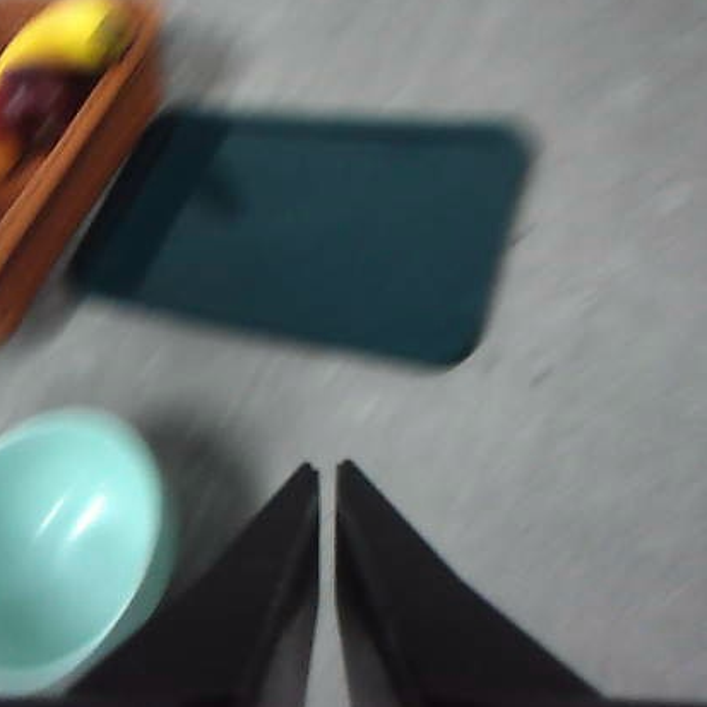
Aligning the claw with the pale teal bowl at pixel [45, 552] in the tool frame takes 0.14 metres to the left and 0.19 metres down.
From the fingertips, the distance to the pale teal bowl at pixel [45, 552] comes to 0.32 metres.
